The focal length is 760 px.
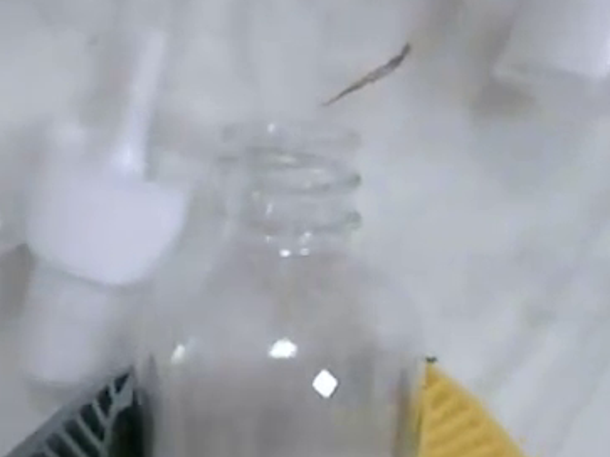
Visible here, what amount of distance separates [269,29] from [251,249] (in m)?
0.038

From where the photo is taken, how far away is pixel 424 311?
0.446 feet

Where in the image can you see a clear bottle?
[276,439]

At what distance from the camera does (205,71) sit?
4.85 inches

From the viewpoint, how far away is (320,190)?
5.22 inches

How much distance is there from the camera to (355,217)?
0.438 ft

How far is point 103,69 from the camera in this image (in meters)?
0.121

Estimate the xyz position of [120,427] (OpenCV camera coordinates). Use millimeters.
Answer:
(-31, 33, 123)

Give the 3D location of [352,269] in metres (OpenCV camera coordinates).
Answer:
(0.008, 0.007, 0.138)

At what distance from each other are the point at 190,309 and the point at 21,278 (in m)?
0.030

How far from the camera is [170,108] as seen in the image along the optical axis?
124 millimetres

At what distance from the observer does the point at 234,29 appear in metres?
0.121

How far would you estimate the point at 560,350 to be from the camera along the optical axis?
0.138 meters

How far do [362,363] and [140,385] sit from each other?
0.133 ft
